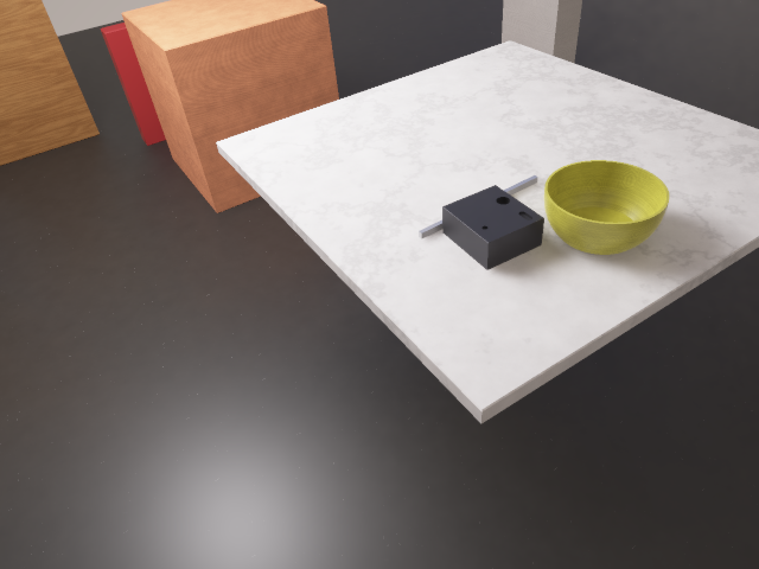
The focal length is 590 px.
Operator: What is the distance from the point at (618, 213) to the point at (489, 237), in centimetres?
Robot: 27.7
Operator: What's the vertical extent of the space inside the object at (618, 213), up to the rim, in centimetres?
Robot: 7.9
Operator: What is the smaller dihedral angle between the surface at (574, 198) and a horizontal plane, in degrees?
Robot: 59
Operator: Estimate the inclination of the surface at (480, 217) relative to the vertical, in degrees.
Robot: 90
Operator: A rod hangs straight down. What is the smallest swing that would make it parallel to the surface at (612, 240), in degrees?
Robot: 12
